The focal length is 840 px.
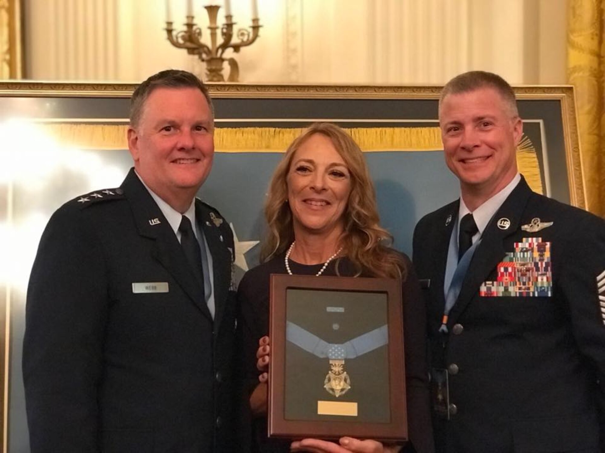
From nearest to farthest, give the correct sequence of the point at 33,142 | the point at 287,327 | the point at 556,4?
the point at 287,327
the point at 33,142
the point at 556,4

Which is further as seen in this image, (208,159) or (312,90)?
(312,90)

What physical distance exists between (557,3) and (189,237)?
94.4 inches

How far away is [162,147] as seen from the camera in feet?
7.77

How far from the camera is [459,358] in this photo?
7.72ft

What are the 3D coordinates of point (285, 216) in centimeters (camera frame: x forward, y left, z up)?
(270, 5, 3)

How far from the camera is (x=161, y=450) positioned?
2219mm

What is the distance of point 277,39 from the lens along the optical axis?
4004 millimetres

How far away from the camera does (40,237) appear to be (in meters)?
3.03

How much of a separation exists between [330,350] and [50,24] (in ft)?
8.19

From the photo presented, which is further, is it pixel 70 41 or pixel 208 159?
pixel 70 41

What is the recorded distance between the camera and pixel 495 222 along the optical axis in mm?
2414

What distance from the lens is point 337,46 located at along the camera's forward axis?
4012 mm

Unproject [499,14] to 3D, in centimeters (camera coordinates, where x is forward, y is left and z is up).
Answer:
(400, -94, 101)

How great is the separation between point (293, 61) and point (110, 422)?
2276 millimetres

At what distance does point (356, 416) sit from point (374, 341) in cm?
20

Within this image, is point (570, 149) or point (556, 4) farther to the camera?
point (556, 4)

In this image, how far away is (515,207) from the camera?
7.93 feet

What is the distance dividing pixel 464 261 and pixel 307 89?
1.08 m

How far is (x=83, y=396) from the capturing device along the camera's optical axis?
82.2 inches

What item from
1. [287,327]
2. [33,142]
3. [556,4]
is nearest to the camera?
[287,327]

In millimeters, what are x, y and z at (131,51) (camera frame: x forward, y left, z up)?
(3967, 808, 827)

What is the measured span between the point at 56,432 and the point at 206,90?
108 centimetres
